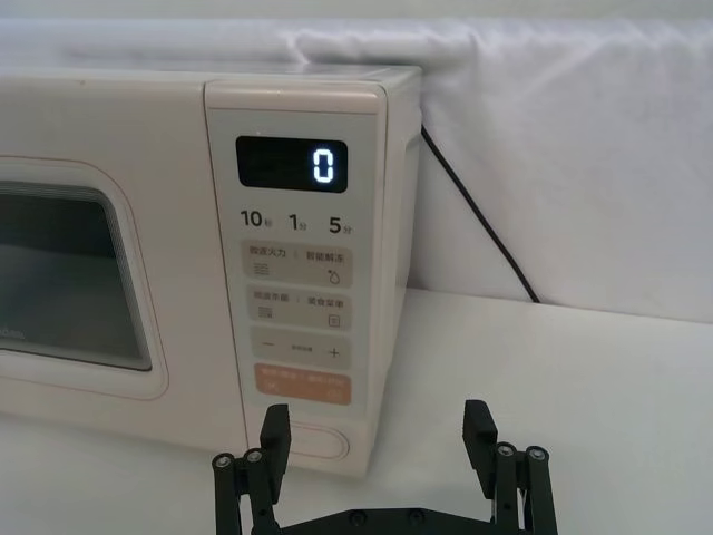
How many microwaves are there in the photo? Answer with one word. One
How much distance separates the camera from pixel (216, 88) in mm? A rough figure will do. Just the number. 195
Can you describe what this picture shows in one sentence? A cream-colored microwave with a lit digital display sits on a white surface in front of a white cloth, with the black jaws of a gripper at the bottom of the view.
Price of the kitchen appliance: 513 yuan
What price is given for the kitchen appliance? 513 yuan
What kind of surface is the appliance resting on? A plain white surface
